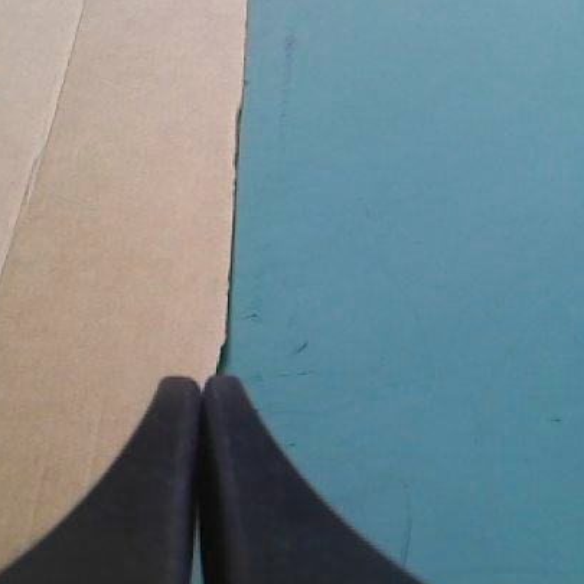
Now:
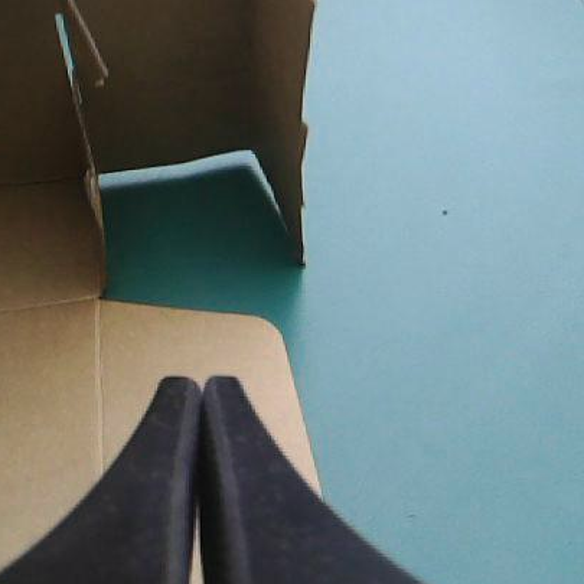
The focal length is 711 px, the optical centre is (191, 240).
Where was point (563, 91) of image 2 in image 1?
out of view
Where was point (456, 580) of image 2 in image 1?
out of view
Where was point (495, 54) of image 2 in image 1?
out of view
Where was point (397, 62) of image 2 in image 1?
out of view
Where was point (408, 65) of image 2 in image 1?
out of view
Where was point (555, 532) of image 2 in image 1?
out of view
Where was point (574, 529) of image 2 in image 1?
out of view
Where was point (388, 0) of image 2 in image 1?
out of view
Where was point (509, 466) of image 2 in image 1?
out of view
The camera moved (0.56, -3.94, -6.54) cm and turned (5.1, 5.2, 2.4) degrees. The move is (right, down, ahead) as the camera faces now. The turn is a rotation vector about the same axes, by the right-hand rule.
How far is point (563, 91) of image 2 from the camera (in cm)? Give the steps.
Match in image 1: out of view, so can't triangulate
Depth by eye ≈ 50.2 cm
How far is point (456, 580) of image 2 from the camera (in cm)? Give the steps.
Match in image 1: out of view, so can't triangulate
Depth by eye ≈ 29.0 cm
